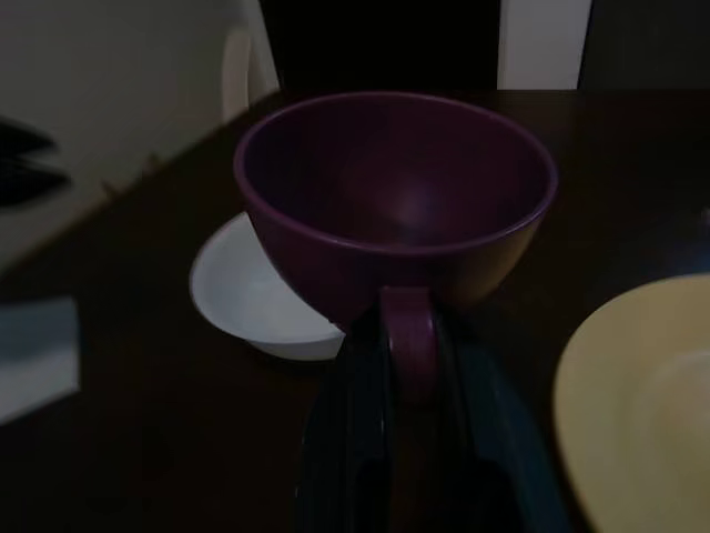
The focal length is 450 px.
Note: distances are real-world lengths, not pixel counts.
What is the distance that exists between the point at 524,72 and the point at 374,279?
884 mm

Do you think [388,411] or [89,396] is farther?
[89,396]

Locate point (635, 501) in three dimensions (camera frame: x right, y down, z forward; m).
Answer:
(0.108, 0.093, 0.174)

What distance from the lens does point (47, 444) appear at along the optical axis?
25.5 cm

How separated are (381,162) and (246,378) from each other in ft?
0.533

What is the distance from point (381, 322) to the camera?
0.312 ft

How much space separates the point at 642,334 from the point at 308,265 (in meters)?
0.211

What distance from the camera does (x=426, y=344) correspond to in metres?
0.092

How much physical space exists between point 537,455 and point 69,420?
0.288m

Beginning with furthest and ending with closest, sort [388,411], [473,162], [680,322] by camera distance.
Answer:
[680,322] → [473,162] → [388,411]

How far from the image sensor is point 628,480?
18.0 centimetres

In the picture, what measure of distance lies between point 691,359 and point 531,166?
16.6cm

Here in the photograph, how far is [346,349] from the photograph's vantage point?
3.37 inches

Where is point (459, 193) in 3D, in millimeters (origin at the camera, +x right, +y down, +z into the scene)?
(40, -26, 171)

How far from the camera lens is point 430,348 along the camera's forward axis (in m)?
0.092

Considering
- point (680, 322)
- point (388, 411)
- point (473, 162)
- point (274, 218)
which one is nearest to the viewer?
point (388, 411)

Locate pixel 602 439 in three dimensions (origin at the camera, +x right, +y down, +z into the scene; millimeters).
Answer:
(106, 76, 192)

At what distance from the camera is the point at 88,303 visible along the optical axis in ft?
1.213

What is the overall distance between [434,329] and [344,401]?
29mm

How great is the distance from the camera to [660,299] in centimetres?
25.2

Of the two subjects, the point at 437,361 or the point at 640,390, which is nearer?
the point at 437,361

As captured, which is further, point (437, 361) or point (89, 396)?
point (89, 396)

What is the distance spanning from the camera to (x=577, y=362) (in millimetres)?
224
